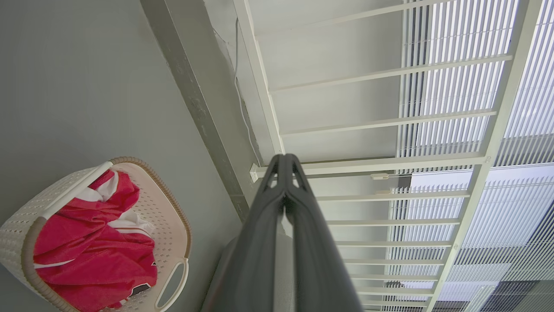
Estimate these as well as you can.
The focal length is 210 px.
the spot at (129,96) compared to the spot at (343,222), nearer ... the spot at (129,96)
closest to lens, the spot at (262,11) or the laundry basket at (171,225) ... the laundry basket at (171,225)
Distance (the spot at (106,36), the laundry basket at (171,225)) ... 45.7 cm
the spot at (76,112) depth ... 39.2 cm
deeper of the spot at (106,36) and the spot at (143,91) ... the spot at (143,91)
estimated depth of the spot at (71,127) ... 38.2 cm
